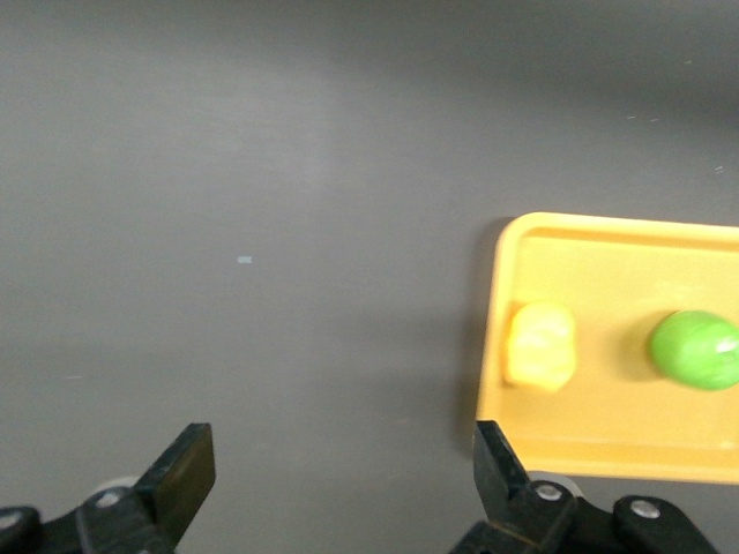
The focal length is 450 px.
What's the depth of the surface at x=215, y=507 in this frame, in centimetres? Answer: It's 48.4 centimetres away.
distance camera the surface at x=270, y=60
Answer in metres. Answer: About 0.416 metres from the camera.
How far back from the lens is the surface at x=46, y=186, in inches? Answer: Roughly 16.9 inches from the viewpoint.
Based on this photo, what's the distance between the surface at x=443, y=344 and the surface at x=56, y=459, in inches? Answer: ~16.9 inches
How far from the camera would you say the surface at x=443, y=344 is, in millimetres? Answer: About 462 millimetres from the camera.
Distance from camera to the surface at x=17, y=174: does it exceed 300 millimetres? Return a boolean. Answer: True
